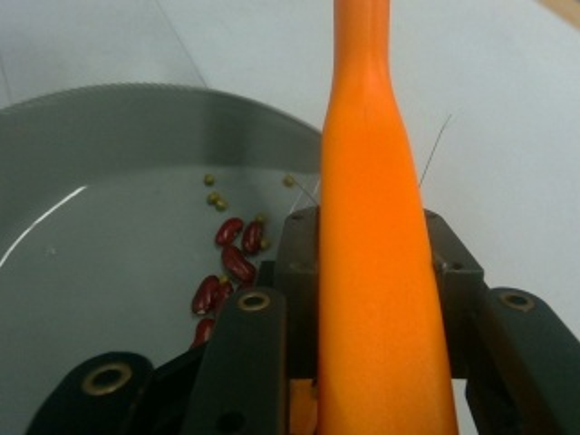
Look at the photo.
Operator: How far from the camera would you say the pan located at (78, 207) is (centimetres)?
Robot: 17.3
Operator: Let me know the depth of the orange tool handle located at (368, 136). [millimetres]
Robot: 96
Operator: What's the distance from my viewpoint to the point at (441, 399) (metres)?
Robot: 0.061
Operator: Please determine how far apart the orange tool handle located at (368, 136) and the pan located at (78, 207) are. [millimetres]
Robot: 133
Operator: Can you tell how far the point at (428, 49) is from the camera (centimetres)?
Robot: 26.0
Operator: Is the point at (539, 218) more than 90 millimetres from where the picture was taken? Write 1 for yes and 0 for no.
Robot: 1
